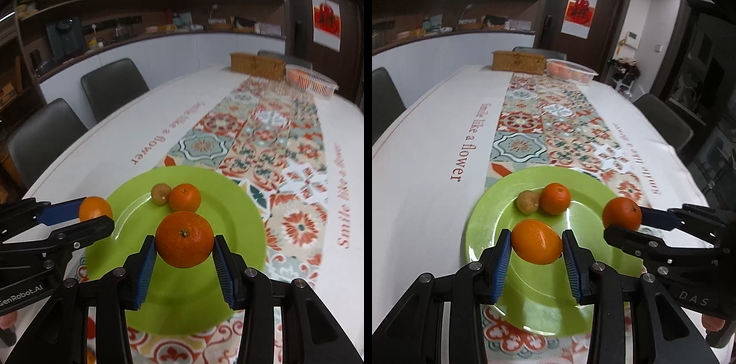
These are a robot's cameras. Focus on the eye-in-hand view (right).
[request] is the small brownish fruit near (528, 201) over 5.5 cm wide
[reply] Nope.
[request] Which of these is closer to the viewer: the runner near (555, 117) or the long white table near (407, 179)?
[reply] The long white table sits closer.
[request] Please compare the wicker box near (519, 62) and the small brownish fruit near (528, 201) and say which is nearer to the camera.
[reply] The small brownish fruit.
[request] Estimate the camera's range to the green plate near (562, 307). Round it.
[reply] That's 14 cm.
